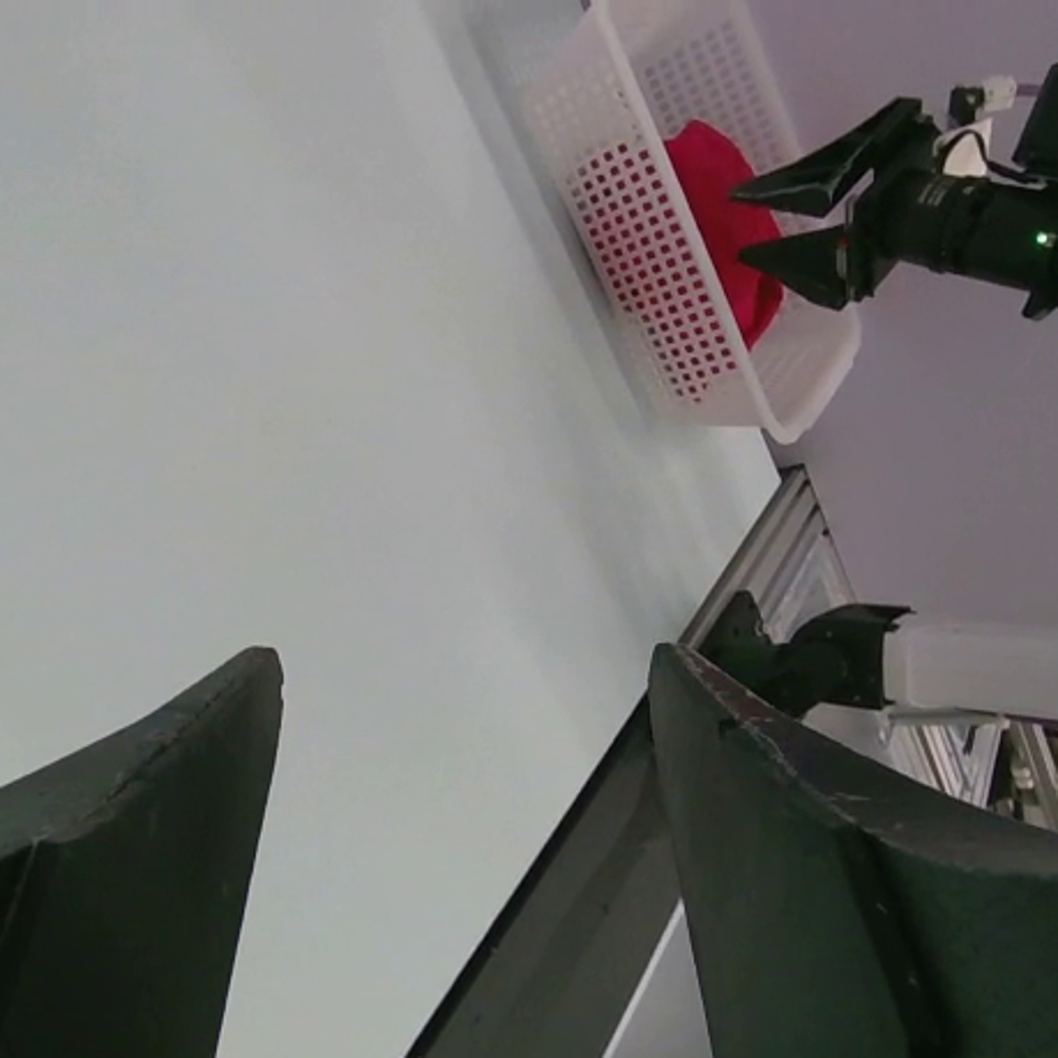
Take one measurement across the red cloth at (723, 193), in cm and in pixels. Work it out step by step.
Real size ≈ 16.6 cm
Endpoints: (695, 123), (774, 315)
Apparent size = √((774 - 695)² + (315 - 123)²) = 208 px
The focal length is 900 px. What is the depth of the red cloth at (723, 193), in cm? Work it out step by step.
Distance from the camera = focal length × real size / apparent size = 900 × 16.6 / 208 = 71.8 cm
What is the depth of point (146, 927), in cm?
9.1
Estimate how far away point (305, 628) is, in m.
0.453
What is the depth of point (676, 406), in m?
0.714
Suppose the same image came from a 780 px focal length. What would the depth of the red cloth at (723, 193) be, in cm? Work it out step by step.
Distance from the camera = focal length × real size / apparent size = 780 × 16.6 / 208 = 62.3 cm
